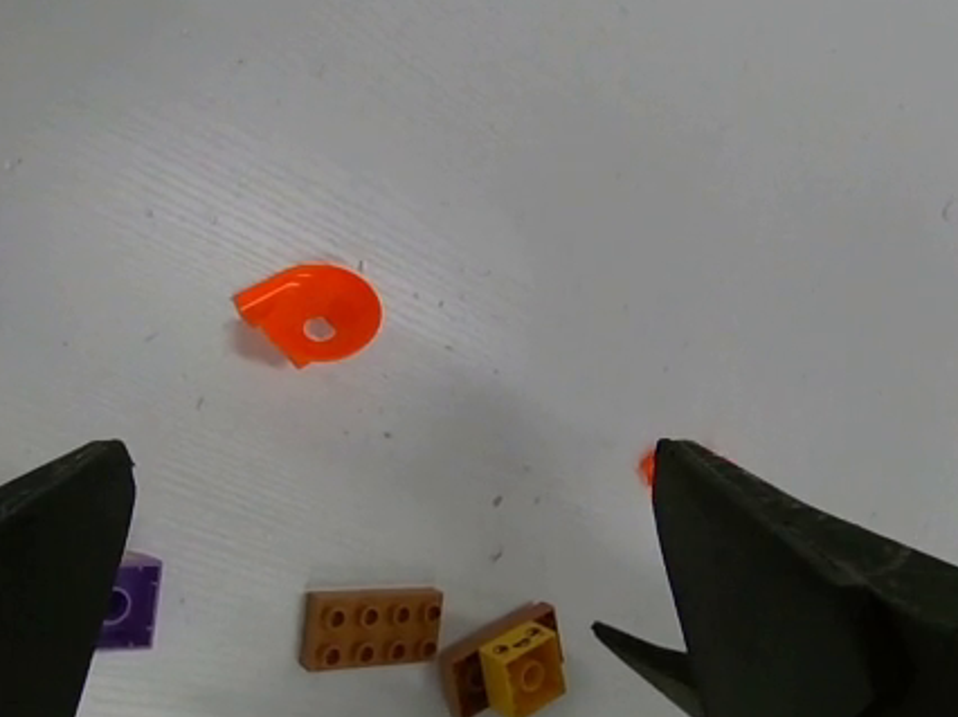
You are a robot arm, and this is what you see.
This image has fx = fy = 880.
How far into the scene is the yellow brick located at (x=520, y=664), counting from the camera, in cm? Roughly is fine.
Approximately 40 centimeters
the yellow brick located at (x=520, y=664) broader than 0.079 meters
No
